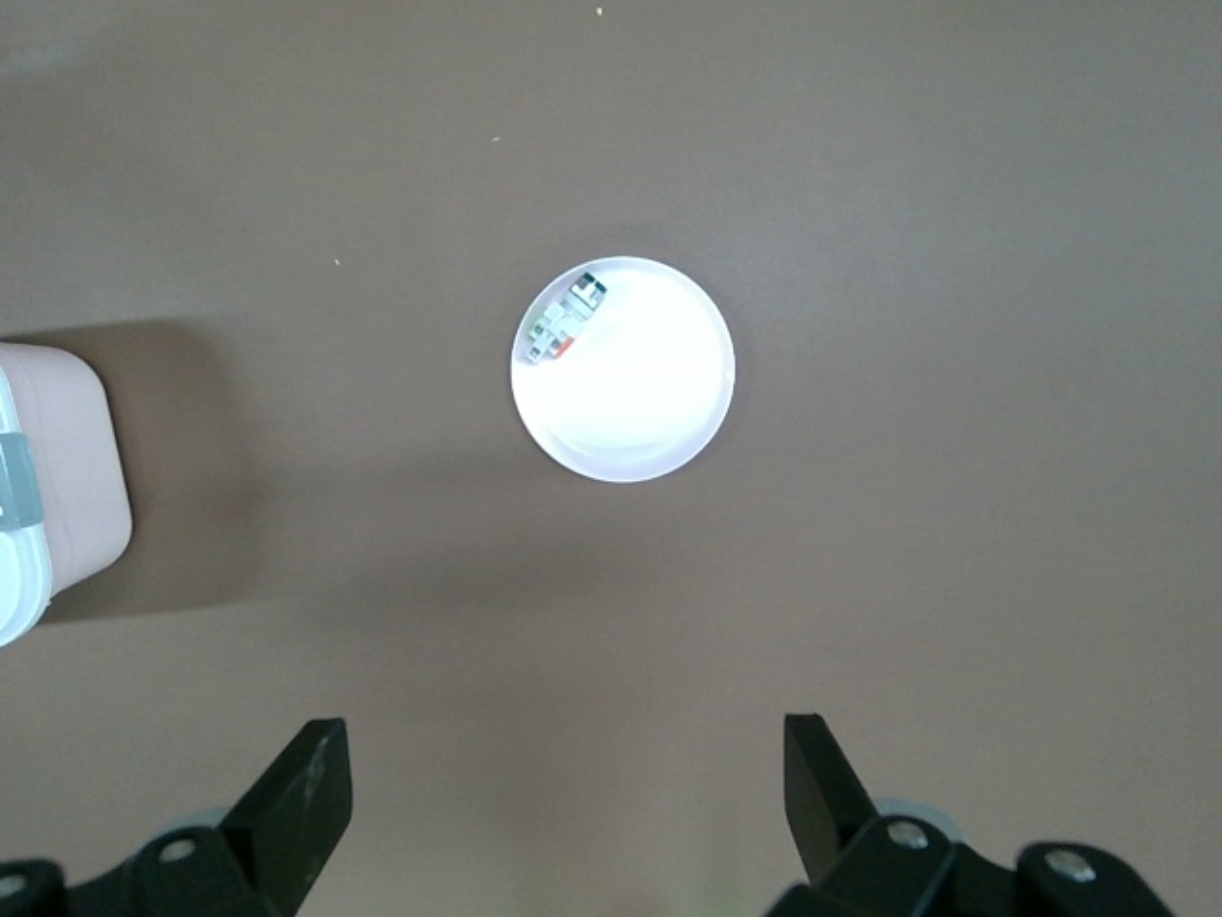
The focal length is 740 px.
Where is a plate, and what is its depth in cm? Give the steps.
Location: (631, 402)
Edges: (544, 290), (702, 448)
Apparent size = √((702 - 544)² + (448 - 290)²) = 223 px
Actual size ≈ 18.4 cm
Distance = focal length × actual size / apparent size = 740 × 18.4 / 223 = 61.1 cm
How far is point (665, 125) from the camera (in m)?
0.60
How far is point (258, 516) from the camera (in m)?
0.65
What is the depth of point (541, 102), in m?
0.60
